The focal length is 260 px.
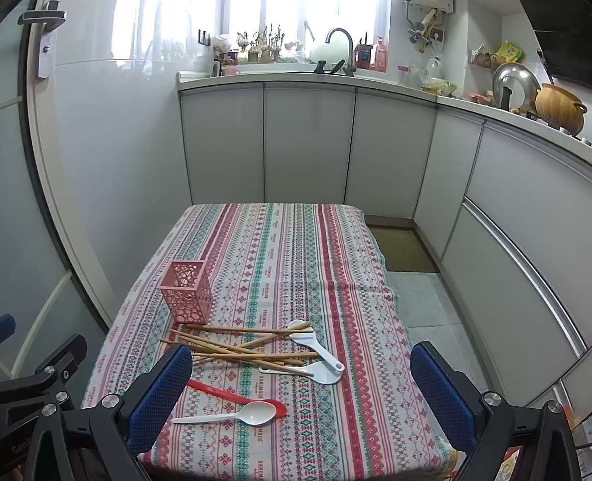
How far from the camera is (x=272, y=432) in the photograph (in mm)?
298

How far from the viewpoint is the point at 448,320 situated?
86.5 cm

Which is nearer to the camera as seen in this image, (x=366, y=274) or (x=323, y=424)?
(x=323, y=424)

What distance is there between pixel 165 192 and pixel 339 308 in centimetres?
91.0

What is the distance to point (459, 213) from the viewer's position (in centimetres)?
89.4

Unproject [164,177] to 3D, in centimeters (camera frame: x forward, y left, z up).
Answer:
(99.8, 56.1, 28.4)

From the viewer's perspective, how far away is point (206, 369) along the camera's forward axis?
1.243ft

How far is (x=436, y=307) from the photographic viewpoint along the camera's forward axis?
36.33 inches

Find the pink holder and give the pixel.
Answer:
(186, 284)

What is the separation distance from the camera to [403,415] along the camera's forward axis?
314 millimetres

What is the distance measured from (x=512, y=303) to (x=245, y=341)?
2.438 feet

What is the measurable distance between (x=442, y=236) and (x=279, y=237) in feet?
2.516

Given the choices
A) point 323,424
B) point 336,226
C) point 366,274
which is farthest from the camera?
point 336,226

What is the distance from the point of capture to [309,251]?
0.667 metres

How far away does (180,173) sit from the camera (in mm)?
1155

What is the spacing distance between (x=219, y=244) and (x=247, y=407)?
1.485ft

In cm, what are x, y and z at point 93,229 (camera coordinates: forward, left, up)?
(57.8, 57.5, 4.9)

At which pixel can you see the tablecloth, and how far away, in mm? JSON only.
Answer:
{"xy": [301, 248], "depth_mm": 678}

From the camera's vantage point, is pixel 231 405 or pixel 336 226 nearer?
pixel 231 405
